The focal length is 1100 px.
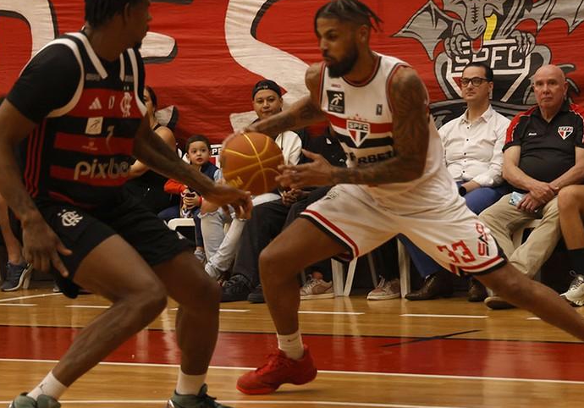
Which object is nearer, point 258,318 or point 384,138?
point 384,138

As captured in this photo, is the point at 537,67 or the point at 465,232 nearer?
the point at 465,232

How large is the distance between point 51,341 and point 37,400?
286 cm

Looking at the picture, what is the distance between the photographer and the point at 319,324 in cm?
705

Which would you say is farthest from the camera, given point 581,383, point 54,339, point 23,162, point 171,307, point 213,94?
point 213,94

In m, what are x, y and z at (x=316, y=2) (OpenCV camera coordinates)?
(0.21, -1.73, 9.33)

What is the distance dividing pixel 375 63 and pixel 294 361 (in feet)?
4.56

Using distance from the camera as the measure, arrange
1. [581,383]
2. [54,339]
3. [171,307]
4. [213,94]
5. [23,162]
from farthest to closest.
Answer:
[213,94]
[171,307]
[54,339]
[581,383]
[23,162]

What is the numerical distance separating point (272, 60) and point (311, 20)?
48 centimetres

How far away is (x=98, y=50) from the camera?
397cm

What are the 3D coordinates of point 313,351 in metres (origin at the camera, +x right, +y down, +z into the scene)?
(0.12, 0.81, 6.05)

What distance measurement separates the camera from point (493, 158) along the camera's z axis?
8388 mm

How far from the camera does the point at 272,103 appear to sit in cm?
875

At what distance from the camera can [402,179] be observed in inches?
184

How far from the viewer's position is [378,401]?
4708 millimetres

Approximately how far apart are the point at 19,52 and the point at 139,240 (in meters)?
6.83

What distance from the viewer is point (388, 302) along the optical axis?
8192 mm

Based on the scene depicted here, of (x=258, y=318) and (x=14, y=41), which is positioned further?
(x=14, y=41)

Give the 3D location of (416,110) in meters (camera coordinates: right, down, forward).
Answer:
(0.53, -0.40, 4.64)

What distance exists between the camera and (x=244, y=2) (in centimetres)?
960

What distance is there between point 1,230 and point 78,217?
21.4 feet

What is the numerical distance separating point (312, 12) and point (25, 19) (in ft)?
9.55

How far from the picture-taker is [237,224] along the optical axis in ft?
28.6
